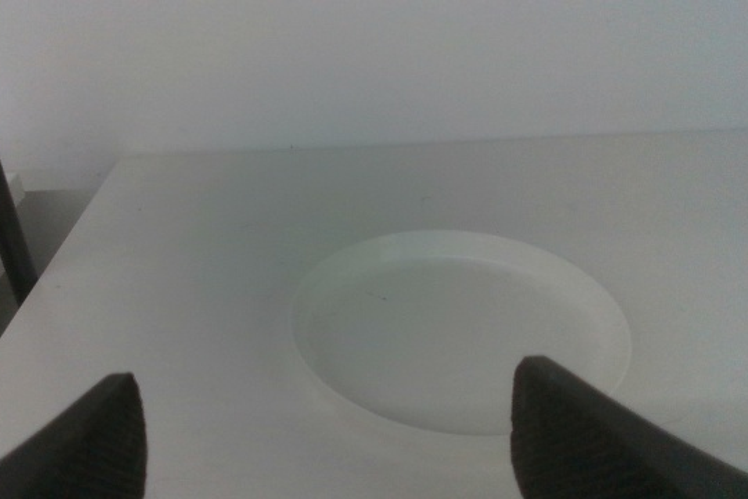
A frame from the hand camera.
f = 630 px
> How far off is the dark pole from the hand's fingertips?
About 14.2 inches straight-line.
